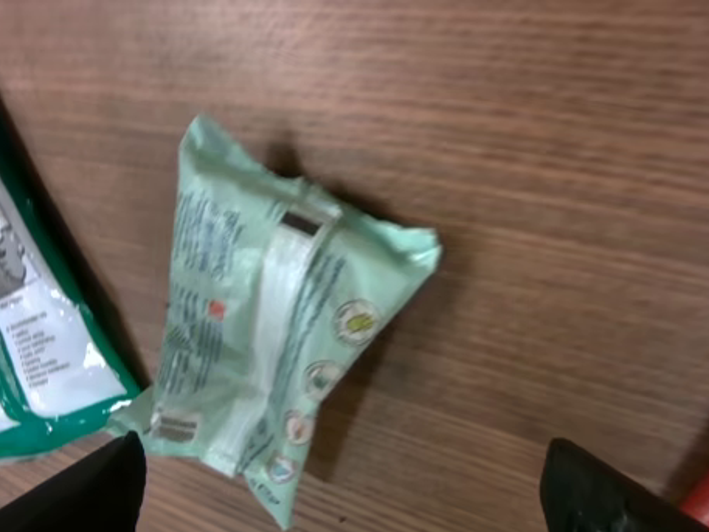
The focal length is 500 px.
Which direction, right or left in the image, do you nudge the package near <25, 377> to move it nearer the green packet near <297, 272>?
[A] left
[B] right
[B]

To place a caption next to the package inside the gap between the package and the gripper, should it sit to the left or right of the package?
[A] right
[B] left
[A]

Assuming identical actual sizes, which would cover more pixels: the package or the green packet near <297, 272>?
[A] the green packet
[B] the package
[A]

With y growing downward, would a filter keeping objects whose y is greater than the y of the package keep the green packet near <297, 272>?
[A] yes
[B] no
[B]

